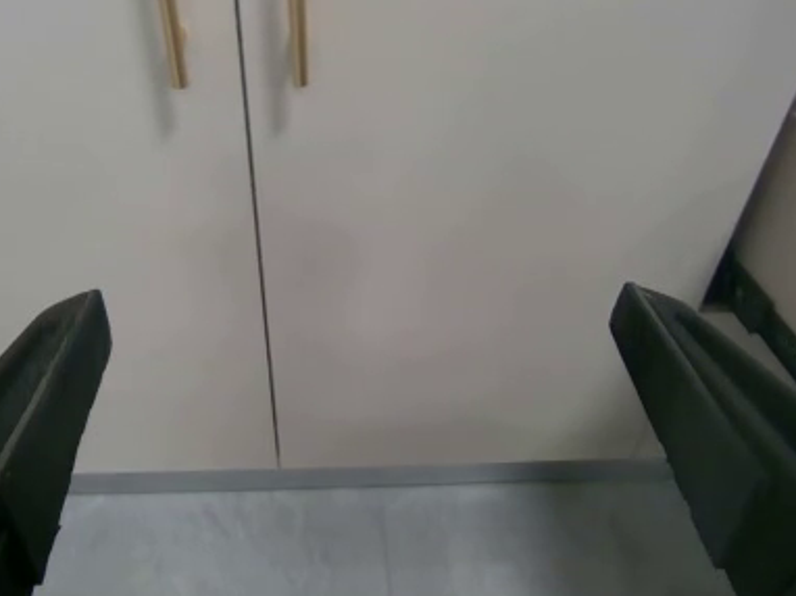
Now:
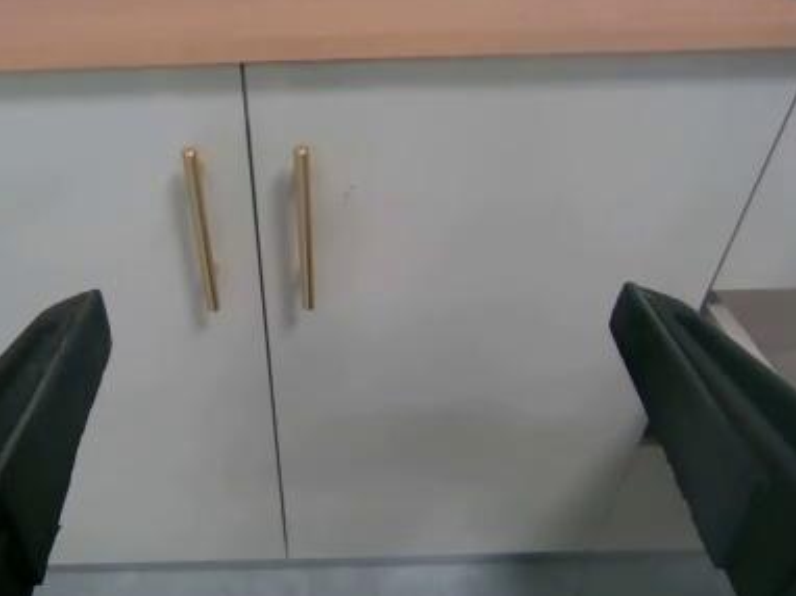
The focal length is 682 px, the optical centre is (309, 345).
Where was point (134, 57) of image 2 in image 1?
out of view
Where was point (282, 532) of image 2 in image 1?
[273, 438]
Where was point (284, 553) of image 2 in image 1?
[275, 462]
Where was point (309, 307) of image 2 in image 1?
[301, 85]
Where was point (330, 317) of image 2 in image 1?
[327, 117]
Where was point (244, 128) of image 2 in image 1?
out of view
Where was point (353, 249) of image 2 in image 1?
[356, 7]
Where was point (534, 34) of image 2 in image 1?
out of view
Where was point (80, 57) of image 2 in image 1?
out of view
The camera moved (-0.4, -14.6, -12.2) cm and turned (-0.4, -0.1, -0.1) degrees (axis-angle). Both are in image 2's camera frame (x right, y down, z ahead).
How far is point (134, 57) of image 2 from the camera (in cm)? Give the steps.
Match in image 1: out of view, so can't triangulate
Depth ≈ 44.4 cm
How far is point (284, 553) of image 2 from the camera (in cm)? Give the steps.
Match in image 1: (275, 462)
Lens distortion: small
Without the rotation = (275, 462) rotated by (0.4, 0.1, 0.1) degrees = (276, 457)
Shift in y = 457 - 553 = -96 px
Pixels from centre = 457 - 345 = 112 px
Depth = (focal length × move down - pixels from centre × move ahead) / shift = (682 × (-14.6) - 112 × (-12.2)) / (-96) = (-9957.2 - (-1366.4)) / (-96) = -8590.8 / (-96) = 89.5 cm
